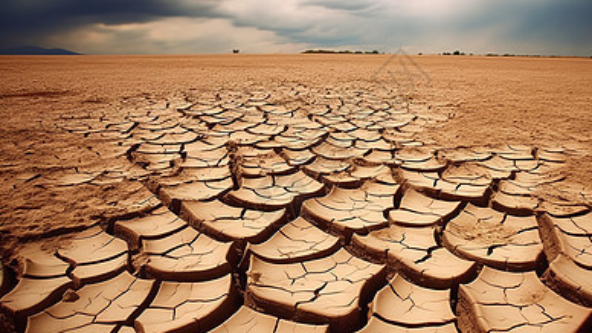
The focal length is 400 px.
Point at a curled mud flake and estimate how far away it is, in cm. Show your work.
Location: (315, 289)
Edge pixels: (246, 289), (380, 286)
Size in pixels = √((380 - 246)² + (289 - 286)²) = 134 px
Actual size ≈ 28.0 cm
Distance = focal length × actual size / size in pixels = 400 × 28.0 / 134 = 83.6 cm
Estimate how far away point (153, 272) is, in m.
0.859
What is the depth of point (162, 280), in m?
0.845
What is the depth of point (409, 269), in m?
0.877
